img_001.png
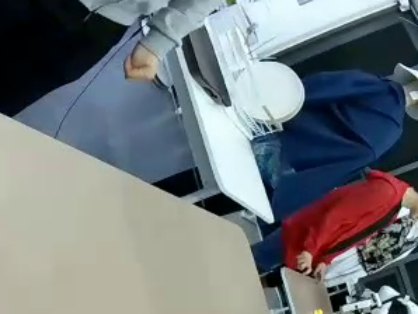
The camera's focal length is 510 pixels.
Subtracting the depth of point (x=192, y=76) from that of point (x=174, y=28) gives -41 cm.
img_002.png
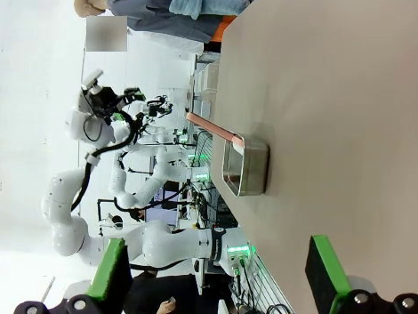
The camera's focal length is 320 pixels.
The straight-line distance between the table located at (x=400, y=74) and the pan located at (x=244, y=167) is 38 cm.
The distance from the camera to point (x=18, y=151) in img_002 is 445 cm.
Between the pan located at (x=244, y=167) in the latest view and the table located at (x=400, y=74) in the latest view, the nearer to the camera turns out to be the table.
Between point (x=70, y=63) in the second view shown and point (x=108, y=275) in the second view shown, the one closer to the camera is point (x=108, y=275) in the second view shown.
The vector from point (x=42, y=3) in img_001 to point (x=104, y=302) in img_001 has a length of 62 cm.
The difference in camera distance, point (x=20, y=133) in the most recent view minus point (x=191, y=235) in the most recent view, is 331 cm.
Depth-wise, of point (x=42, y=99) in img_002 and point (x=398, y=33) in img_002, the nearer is point (x=398, y=33) in img_002.
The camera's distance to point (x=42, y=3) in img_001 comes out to 93 cm.
